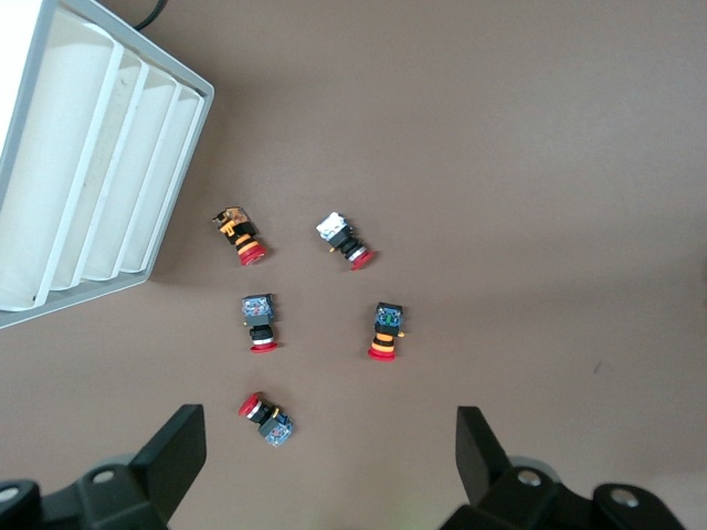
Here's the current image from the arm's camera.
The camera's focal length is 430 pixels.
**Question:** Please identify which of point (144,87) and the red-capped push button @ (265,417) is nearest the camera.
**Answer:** Between point (144,87) and the red-capped push button @ (265,417), the one that comes first in depth is point (144,87).

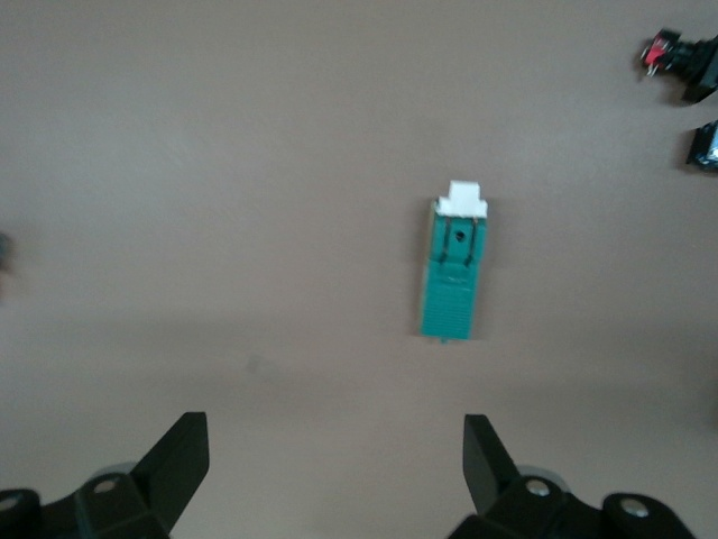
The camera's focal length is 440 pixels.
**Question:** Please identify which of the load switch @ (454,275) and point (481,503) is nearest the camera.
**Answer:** Between the load switch @ (454,275) and point (481,503), the one that comes first in depth is point (481,503).

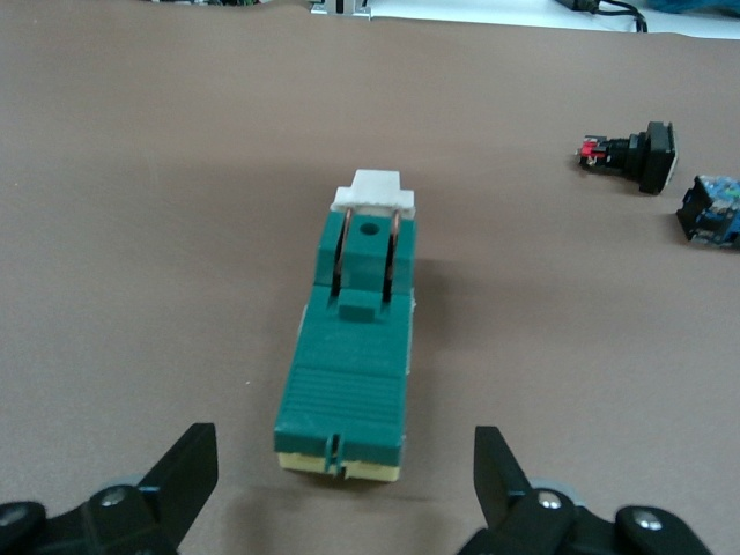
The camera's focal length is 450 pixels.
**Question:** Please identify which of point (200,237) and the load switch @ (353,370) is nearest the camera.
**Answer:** Between point (200,237) and the load switch @ (353,370), the one that comes first in depth is the load switch @ (353,370).

